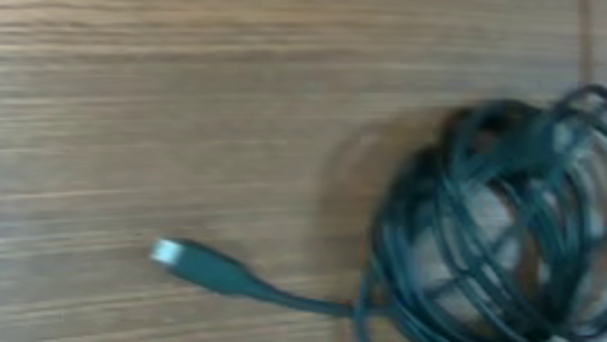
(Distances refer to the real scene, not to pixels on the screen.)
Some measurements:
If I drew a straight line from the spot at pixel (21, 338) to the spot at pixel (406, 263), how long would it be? 12.8 centimetres
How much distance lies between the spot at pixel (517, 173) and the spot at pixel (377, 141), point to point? 5.3 centimetres
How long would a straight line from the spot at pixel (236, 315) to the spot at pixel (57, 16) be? 11.5 centimetres
